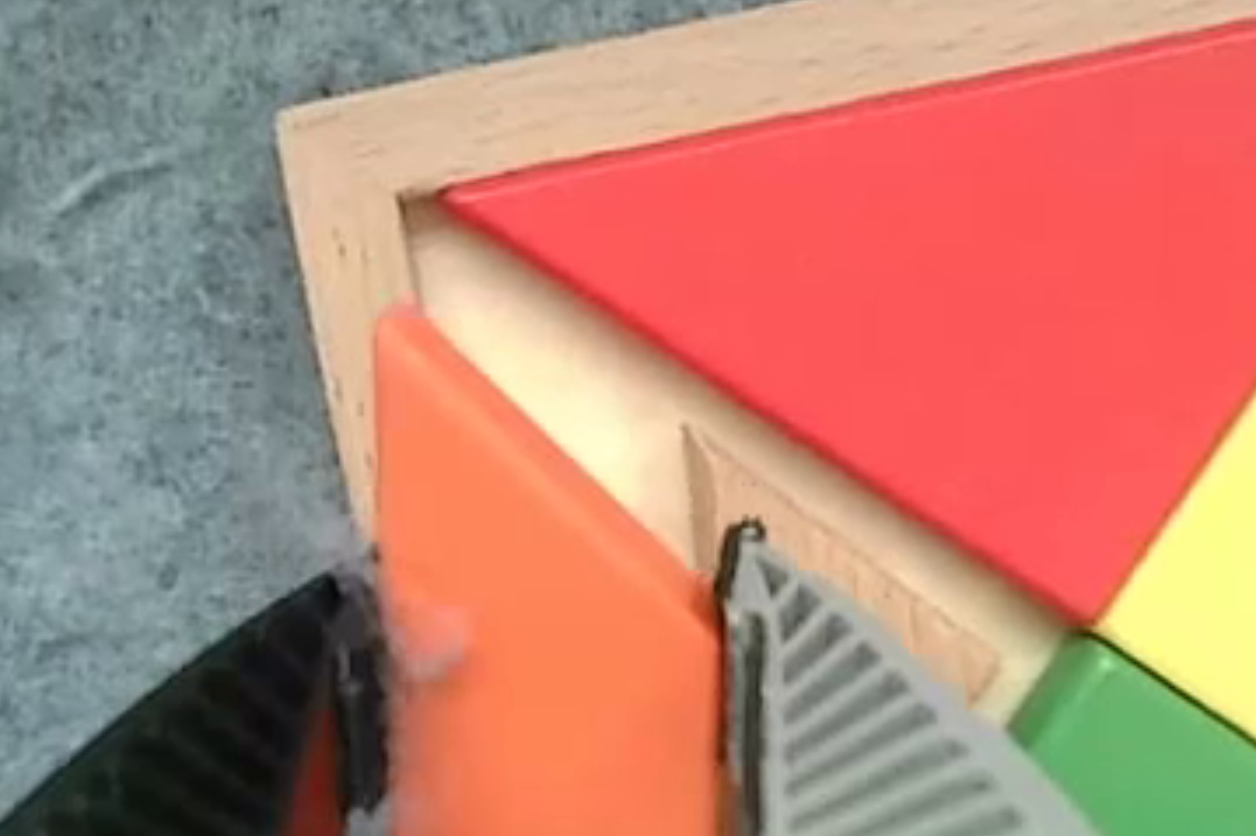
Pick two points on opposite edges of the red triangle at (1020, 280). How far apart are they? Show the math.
True size ≈ 4.7 cm
Edges: (979, 80), (1090, 618)
Size in the image = √((1090 - 979)² + (618 - 80)²) = 549 px
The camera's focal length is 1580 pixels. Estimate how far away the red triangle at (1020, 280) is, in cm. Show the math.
Depth = focal length · true size / size in the image = 1580 · 4.7 / 549 = 13.5 cm
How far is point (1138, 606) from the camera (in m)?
0.138
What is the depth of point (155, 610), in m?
0.148
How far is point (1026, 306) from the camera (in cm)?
13.7
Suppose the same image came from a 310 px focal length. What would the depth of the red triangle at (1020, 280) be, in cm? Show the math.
Depth = focal length · true size / size in the image = 310 · 4.7 / 549 = 2.7 cm
